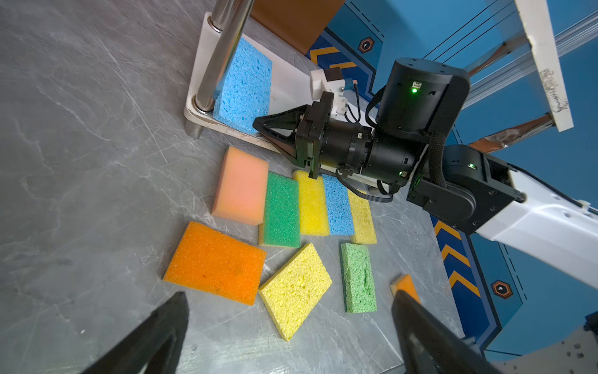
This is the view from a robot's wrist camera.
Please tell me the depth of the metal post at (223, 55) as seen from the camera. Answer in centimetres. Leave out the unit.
21.9
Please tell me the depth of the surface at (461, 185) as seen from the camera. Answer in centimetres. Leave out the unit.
20.3
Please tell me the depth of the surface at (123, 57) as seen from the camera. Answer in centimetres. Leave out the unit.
30.4
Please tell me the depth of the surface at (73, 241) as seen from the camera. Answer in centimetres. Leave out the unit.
21.4
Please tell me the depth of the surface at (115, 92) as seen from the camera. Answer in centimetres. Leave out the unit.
28.2
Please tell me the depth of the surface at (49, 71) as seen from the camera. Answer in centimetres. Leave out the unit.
24.8
